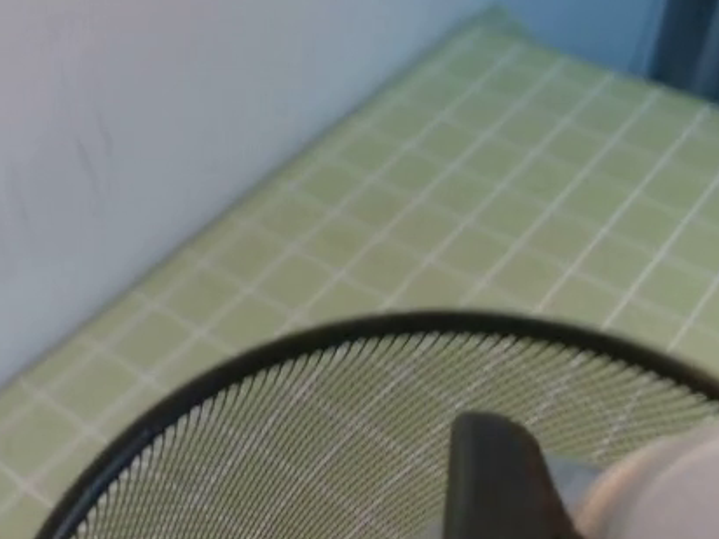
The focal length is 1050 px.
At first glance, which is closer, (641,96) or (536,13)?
(641,96)

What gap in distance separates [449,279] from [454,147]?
0.138m

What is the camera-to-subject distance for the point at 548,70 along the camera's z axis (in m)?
0.859

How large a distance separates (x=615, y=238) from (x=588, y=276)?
0.042m

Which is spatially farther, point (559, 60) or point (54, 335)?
point (559, 60)

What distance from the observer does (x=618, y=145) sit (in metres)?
0.794

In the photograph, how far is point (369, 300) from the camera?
683mm

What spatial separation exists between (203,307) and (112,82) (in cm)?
16.8

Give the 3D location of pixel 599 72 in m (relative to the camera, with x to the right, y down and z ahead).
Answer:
(0.190, -0.157, 0.857)

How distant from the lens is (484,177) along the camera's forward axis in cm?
77.0

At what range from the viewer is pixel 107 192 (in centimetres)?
61.6

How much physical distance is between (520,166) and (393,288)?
6.12 inches

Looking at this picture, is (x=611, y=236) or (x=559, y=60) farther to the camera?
(x=559, y=60)

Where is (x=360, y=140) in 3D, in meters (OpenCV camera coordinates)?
(0.001, -0.098, 0.797)

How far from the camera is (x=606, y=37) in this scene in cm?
115.8

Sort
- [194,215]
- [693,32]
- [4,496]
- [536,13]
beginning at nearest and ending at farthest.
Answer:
[4,496] < [194,215] < [536,13] < [693,32]

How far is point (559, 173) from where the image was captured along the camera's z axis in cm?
77.2

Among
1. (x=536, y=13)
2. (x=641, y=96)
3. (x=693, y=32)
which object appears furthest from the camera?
(x=693, y=32)

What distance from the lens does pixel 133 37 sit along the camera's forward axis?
572 millimetres

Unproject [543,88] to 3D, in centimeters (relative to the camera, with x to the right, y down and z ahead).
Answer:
(14.4, -14.3, 84.3)

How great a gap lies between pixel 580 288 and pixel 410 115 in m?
0.208

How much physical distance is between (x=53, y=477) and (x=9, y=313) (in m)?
0.098

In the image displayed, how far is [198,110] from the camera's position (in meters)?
0.651
